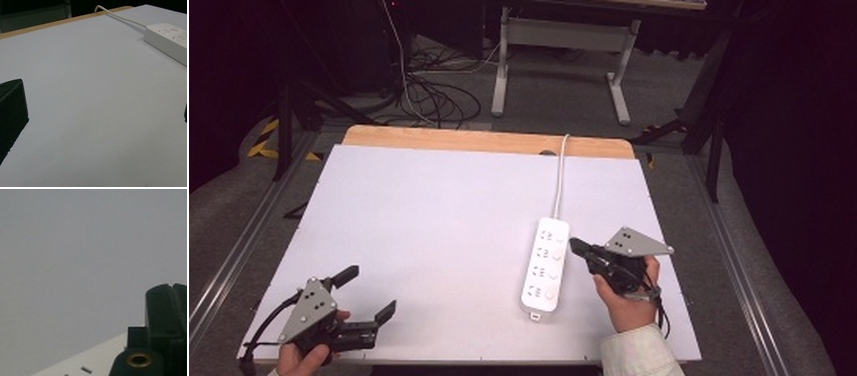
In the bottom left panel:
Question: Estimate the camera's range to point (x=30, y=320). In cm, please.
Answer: 27 cm

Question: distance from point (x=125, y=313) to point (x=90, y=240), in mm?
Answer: 121 mm

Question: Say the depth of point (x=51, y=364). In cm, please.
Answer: 23 cm

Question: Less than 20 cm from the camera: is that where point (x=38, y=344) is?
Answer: No

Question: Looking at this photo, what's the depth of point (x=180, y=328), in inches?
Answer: 3 in

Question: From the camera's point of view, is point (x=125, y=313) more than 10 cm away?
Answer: Yes

